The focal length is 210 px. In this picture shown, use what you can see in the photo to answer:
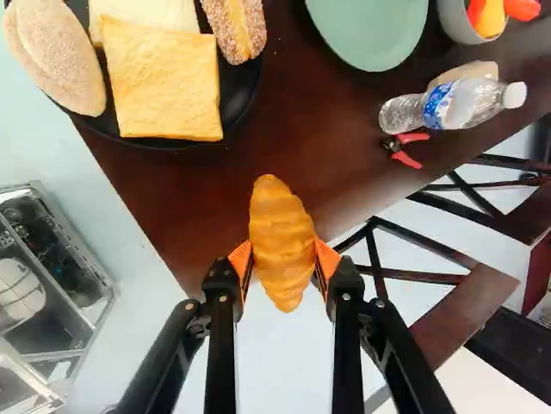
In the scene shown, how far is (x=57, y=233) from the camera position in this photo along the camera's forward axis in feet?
2.493

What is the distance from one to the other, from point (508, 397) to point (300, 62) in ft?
9.192

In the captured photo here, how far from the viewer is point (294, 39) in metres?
0.292

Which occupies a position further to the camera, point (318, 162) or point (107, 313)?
point (107, 313)

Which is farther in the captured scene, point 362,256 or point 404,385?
point 362,256

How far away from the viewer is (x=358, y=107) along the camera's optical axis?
14.01 inches

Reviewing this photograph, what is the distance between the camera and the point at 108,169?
0.805 ft

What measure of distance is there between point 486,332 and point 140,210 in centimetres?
316.1

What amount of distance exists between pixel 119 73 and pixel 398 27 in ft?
1.378

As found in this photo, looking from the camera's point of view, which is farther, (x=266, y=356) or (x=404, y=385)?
(x=266, y=356)

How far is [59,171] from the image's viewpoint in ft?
2.456

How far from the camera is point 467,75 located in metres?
0.354

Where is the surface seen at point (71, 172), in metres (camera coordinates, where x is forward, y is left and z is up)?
(0.762, 0.802, 0.156)

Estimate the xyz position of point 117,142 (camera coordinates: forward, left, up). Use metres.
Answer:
(0.243, 0.197, 0.085)

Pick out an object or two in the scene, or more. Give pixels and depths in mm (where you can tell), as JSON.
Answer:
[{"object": "black plate", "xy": [236, 108], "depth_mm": 272}, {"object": "golden croissant", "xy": [276, 228], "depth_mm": 172}, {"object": "water bottle", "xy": [466, 104]}, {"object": "empty green plate", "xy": [371, 30], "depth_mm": 325}]

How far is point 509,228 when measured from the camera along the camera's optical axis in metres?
0.476

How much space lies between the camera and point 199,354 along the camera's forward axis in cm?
114.5

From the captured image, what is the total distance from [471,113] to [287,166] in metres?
0.249
